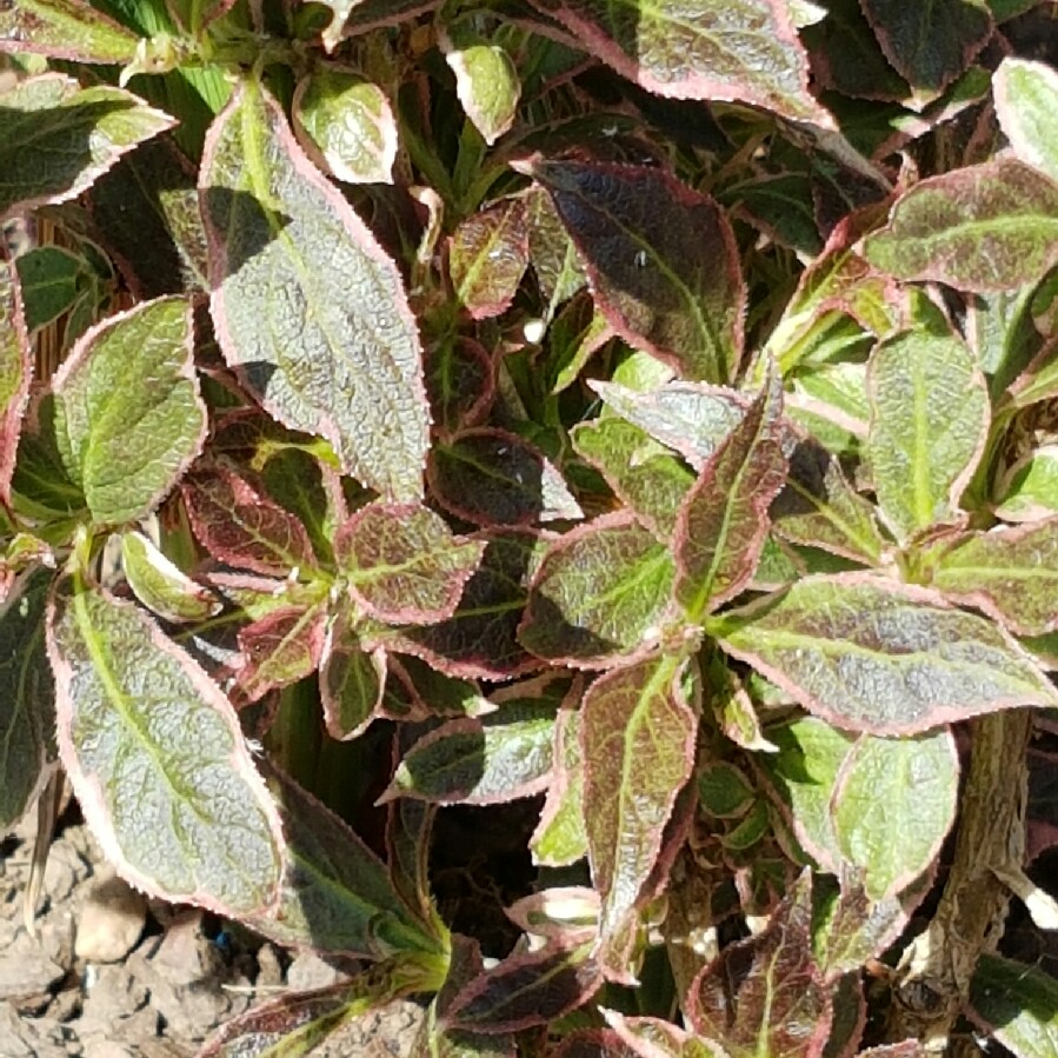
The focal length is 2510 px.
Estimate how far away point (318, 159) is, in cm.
30.3
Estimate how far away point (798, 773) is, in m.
0.323
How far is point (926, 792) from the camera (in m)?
0.301
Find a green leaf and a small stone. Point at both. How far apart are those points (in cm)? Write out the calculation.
Green leaf: at (320, 304), depth ~ 29.5 cm
Small stone: at (110, 922), depth ~ 39.0 cm
Difference in the image plane ~ 9.7 cm
Depth difference = 39.0 - 29.5 = 9.5 cm
Total distance = sqrt(difference in the image plane**2 + depth difference**2) = sqrt(9.7**2 + 9.5**2) = 13.6 cm
